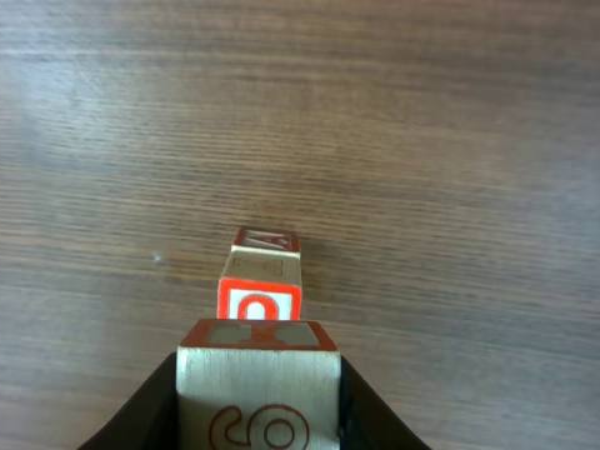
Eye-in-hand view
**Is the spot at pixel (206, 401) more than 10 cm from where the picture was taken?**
Nope

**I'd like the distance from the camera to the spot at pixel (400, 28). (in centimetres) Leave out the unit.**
18.2

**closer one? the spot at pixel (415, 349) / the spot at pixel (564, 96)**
spot at pixel (564, 96)

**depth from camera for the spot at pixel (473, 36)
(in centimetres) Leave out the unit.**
18.4

